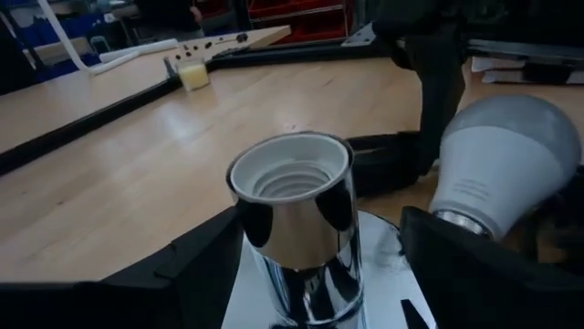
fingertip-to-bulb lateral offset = right by 3 inches
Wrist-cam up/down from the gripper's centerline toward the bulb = up
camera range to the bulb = 5 inches
